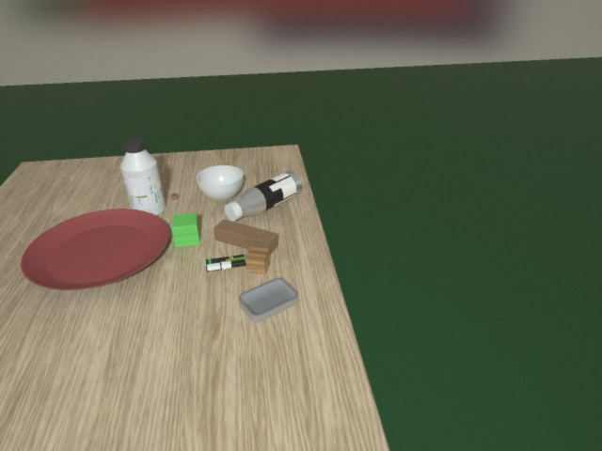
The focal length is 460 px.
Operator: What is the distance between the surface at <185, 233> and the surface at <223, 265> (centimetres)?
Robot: 8.9
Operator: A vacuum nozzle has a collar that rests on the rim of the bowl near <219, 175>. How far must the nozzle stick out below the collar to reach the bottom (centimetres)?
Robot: 4.2
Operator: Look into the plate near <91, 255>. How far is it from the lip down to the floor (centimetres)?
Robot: 1.4
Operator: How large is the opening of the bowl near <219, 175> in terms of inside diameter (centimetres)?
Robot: 7.9
